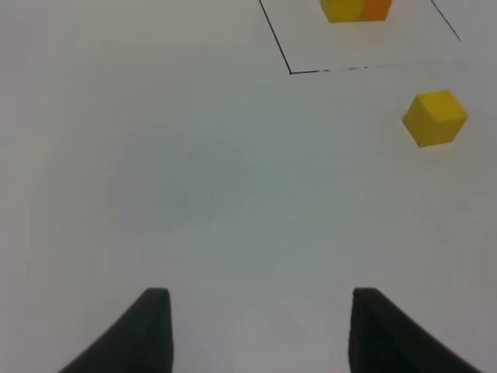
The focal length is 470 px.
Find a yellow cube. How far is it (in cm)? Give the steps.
Position in the image: (435, 116)
Endpoints: (418, 95), (450, 140)
Size in pixels = √((450 - 418)² + (140 - 95)²) = 55 px
Physical size ≈ 5.7 cm
Distance from the camera = focal length × physical size / size in pixels = 470 × 5.7 / 55 = 48.7 cm
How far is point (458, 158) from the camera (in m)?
0.47
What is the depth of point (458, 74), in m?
0.55
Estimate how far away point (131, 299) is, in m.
0.37
